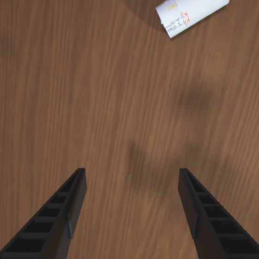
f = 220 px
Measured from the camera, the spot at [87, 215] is 12in away.
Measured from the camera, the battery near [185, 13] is 8in away.
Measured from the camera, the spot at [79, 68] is 11in away.
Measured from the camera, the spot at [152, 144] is 11in away.
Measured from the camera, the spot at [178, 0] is 8in away.
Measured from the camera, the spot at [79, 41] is 11in away.
